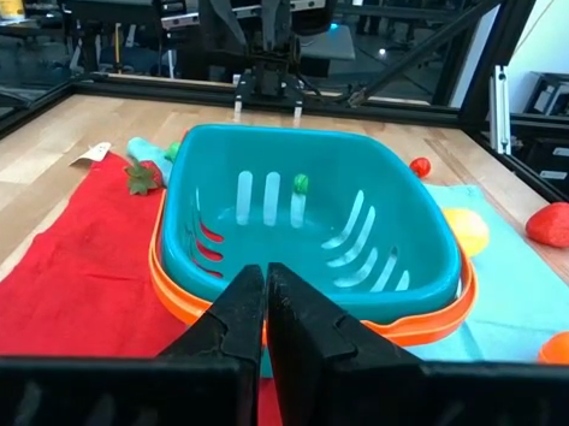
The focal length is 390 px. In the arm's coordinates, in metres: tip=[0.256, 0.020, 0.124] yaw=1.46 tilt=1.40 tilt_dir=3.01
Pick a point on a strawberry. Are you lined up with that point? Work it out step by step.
Strawberry: at (557, 226)
Spot straight below the gripper: below the picture
Offset right in the picture ≈ 0.314 m
Offset up in the picture ≈ 0.229 m
Picture right, in the arm's axes = (cos(yaw), sin(yaw)) = (cos(1.46), sin(1.46)) = (0.111, 0.994)
Picture up, in the arm's axes = (-sin(yaw), cos(yaw)) = (-0.994, 0.111)
Move = offset right × picture right + offset up × picture up = 0.314 × (0.111, 0.994) + 0.229 × (-0.994, 0.111) = (-0.193, 0.338) m
Goal = tip + move = (0.256, 0.020) + (-0.193, 0.338) = (0.063, 0.358) m
Length of the move = √((-0.193)² + 0.338²) = 0.389 m
Lined up (within 0.02 m)? 0.389 ≥ 0.02, so no
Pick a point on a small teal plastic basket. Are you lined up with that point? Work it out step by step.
Small teal plastic basket: at (357, 232)
Spot straight below the gripper: below the picture
Offset right in the picture ≈ 0.107 m
Offset up in the picture ≈ 0.194 m
Picture right, in the arm's axes = (cos(yaw), sin(yaw)) = (cos(1.46), sin(1.46)) = (0.111, 0.994)
Picture up, in the arm's axes = (-sin(yaw), cos(yaw)) = (-0.994, 0.111)
Move = offset right × picture right + offset up × picture up = 0.107 × (0.111, 0.994) + 0.194 × (-0.994, 0.111) = (-0.181, 0.128) m
Goal = tip + move = (0.256, 0.020) + (-0.181, 0.128) = (0.075, 0.148) m
Length of the move = √((-0.181)² + 0.128²) = 0.222 m
Lined up (within 0.02 m)? 0.222 ≥ 0.02, so no
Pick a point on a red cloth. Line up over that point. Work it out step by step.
Red cloth: at (73, 306)
Spot straight below the gripper: below the picture
Offset right in the picture ≈ -0.109 m
Offset up in the picture ≈ 0.117 m
Picture right, in the arm's axes = (cos(yaw), sin(yaw)) = (cos(1.46), sin(1.46)) = (0.111, 0.994)
Picture up, in the arm's axes = (-sin(yaw), cos(yaw)) = (-0.994, 0.111)
Move = offset right × picture right + offset up × picture up = -0.109 × (0.111, 0.994) + 0.117 × (-0.994, 0.111) = (-0.128, -0.095) m
Goal = tip + move = (0.256, 0.020) + (-0.128, -0.095) = (0.128, -0.075) m
Length of the move = √((-0.128)² + (-0.095)²) = 0.159 m
Lined up to begin with (within 0.02 m)? 0.159 ≥ 0.02, so no
